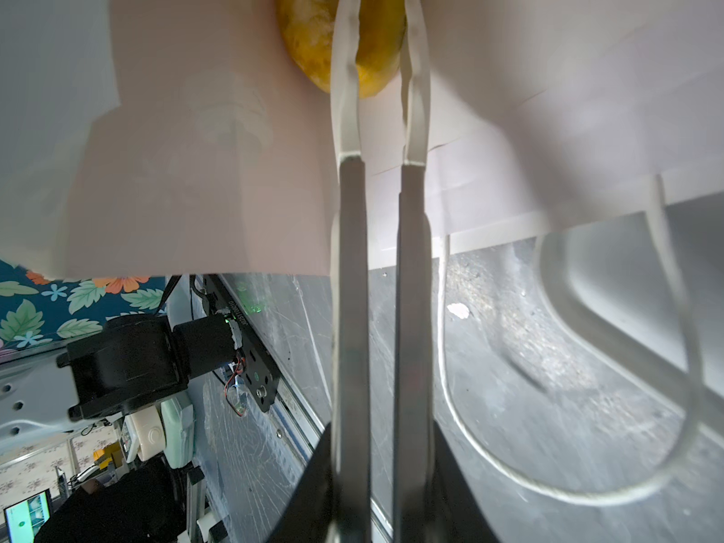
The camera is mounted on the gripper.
I need the actual distance from the surface at (x=515, y=401) to the surface at (x=151, y=389), not the on-screen one. Tell me briefly.
~32.8 cm
What's the distance to the surface at (x=151, y=389) from the camera position? Tell me briefly.
Maybe 31.3 cm.
Say the depth of the surface at (x=515, y=401). Tell me briefly.
Roughly 16.0 cm from the viewpoint.
Looking at this photo, what's the depth of the surface at (x=318, y=305)? Tell me briefly.
It's 27.7 cm away.
what depth is the surface at (x=652, y=25) at
Tell me briefly.
I'd estimate 9.2 cm.
